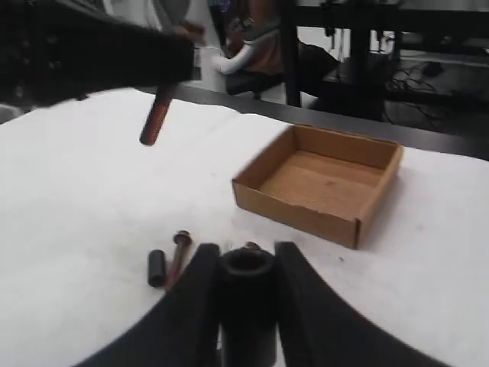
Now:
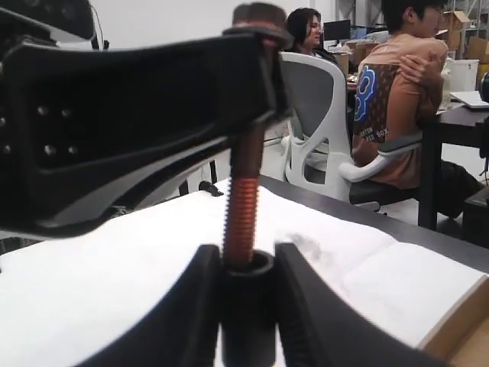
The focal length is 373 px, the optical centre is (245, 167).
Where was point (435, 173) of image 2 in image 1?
[294, 55]
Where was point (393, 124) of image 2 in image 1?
[256, 12]
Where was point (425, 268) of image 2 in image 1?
[257, 128]
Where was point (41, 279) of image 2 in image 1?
out of view
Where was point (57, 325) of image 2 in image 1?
out of view
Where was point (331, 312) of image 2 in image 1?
on the gripper
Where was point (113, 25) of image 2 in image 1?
out of view
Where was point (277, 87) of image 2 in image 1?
moved
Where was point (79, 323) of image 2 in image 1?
out of view
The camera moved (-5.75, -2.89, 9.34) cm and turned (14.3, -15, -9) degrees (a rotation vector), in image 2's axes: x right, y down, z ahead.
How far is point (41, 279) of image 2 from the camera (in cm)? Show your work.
Same point in image 1: out of view, so can't triangulate
Depth ≈ 54.5 cm
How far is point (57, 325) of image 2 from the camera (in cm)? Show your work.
Same point in image 1: out of view, so can't triangulate
Depth ≈ 44.6 cm
